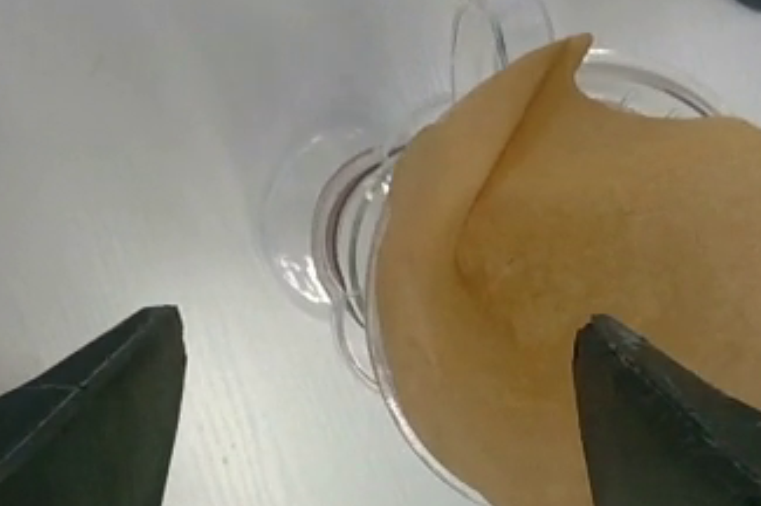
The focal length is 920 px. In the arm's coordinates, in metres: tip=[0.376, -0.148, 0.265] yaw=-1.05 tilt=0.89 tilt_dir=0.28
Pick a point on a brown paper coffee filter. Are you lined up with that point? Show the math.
Brown paper coffee filter: at (546, 207)
Spot straight below the gripper: (221, 259)
Error right in the image ≈ 0.041 m
Error up in the image ≈ 0.021 m
Image right, in the arm's axes = (cos(yaw), sin(yaw)) = (cos(-1.05), sin(-1.05)) = (0.498, -0.867)
Image up, in the arm's axes = (-sin(yaw), cos(yaw)) = (0.867, 0.498)
Move = error right · image right + error up · image up = 0.041 · (0.498, -0.867) + 0.021 · (0.867, 0.498) = (0.039, -0.025) m
Goal = tip + move = (0.376, -0.148) + (0.039, -0.025) = (0.415, -0.173) m
Distance to move = √(0.039² + (-0.025)²) = 0.046 m
Lined up (within 0.02 m)? 0.046 ≥ 0.02, so no
